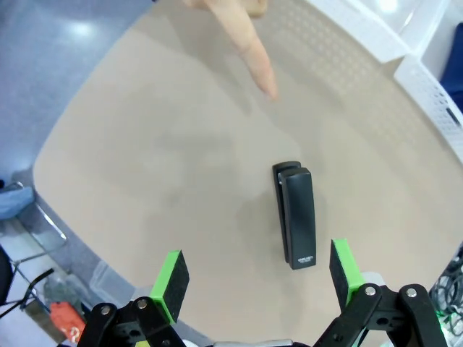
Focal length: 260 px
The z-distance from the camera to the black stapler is 24.5 cm.
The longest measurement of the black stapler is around 12.0 cm.
